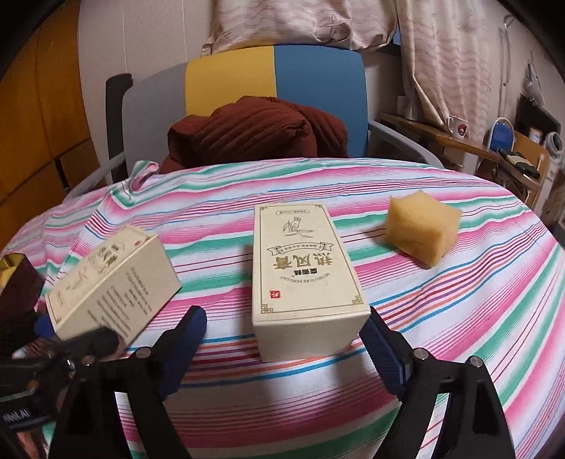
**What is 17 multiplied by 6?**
17 multiplied by 6 is 102.

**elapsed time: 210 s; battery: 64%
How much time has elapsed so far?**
The elapsed time is 210 seconds.

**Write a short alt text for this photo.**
Black gripper fingers reach toward a cream box on a bed with a striped sheet.

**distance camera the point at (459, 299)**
13.4 cm

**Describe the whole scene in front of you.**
You are looking across a bed covered with a colourful striped sheet, with two cream boxes and a yellowish block lying on it. Behind them are a crumpled blanket and a padded headboard, with curtains above and a cluttered wooden surface off to the right. Your black gripper fingers are visible at the bottom.

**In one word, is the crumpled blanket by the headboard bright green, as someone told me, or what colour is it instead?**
Brown

